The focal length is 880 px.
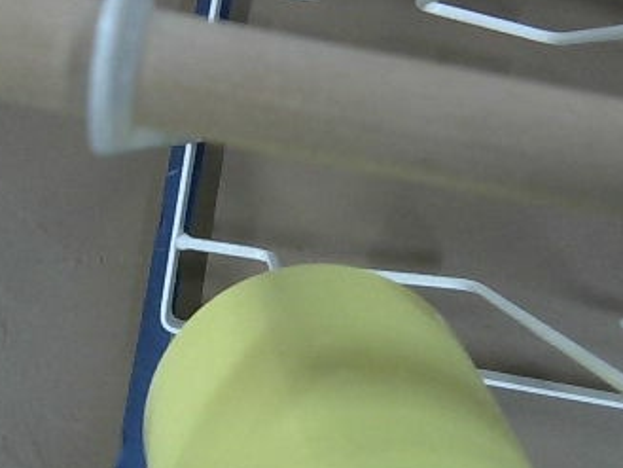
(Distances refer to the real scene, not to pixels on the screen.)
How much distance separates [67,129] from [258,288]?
0.405 ft

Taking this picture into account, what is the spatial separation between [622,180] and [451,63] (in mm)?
177

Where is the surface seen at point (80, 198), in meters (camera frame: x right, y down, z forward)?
(-0.071, -0.011, 0.267)

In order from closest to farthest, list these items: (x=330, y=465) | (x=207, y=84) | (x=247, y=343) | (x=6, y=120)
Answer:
1. (x=207, y=84)
2. (x=330, y=465)
3. (x=247, y=343)
4. (x=6, y=120)

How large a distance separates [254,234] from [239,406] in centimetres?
13.5

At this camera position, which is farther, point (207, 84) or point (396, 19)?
point (396, 19)

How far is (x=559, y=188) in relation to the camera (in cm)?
9.8

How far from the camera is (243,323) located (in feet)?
0.53

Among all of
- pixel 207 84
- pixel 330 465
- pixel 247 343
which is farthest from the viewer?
pixel 247 343

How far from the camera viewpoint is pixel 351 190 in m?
0.27

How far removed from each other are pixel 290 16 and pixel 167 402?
142 mm

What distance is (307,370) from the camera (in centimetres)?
13.9

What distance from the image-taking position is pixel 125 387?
0.27m

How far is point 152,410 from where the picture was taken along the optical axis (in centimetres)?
16.8

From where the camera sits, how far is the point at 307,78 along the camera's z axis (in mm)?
94

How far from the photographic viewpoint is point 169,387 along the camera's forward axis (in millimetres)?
163

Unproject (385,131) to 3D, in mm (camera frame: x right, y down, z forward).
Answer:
(8, -11, 95)

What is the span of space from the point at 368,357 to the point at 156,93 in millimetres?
66

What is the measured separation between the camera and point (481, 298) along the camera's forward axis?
0.28 meters

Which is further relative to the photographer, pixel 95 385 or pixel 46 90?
pixel 95 385

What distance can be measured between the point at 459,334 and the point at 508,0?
0.336 ft

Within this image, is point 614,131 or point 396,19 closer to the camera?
point 614,131

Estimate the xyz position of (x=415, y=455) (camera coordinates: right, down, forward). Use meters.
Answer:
(0.014, 0.030, 0.118)
